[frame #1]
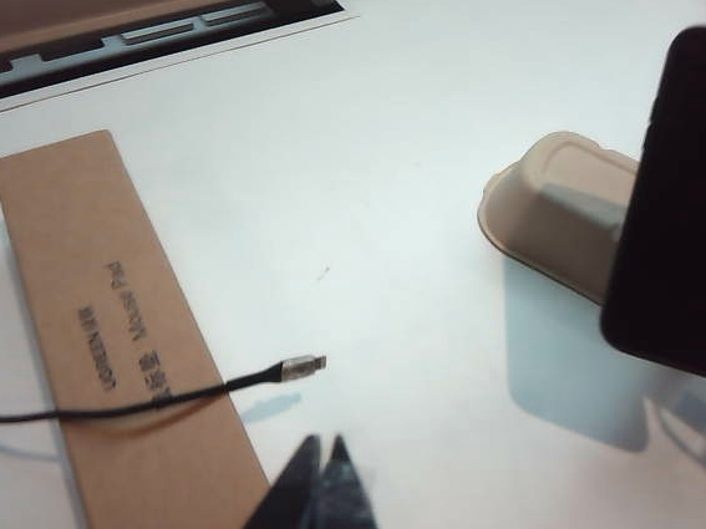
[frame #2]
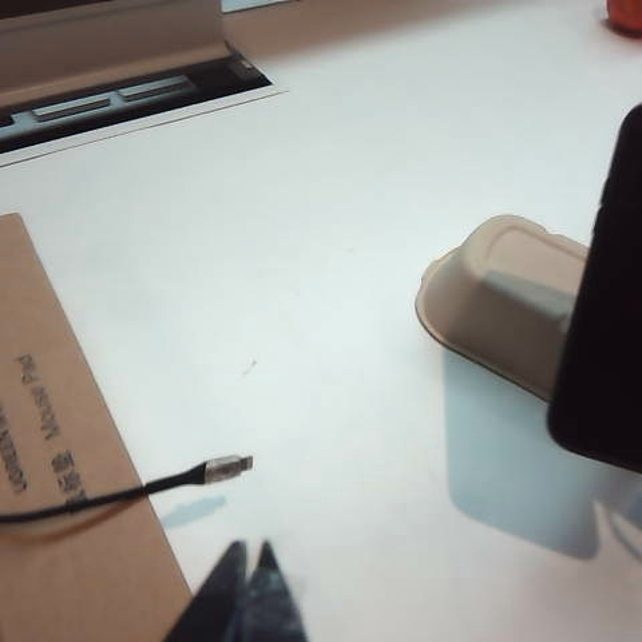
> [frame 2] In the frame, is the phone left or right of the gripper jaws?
right
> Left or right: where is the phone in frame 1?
right
